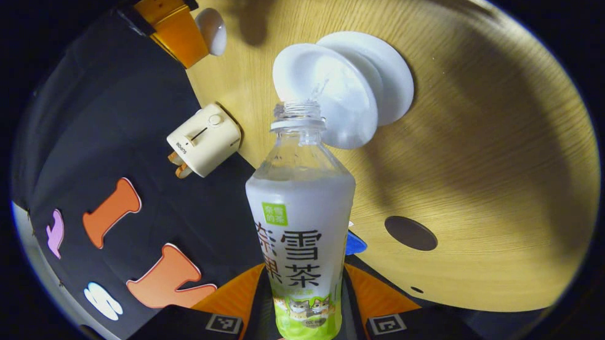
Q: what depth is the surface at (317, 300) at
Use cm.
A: 9.5 centimetres
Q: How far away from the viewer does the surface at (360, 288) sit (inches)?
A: 3.7 inches
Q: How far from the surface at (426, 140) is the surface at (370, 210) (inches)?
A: 8.5 inches
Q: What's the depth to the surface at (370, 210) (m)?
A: 0.341 metres
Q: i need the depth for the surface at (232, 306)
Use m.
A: 0.073 metres
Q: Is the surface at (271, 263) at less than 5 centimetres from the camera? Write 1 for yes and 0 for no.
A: 0
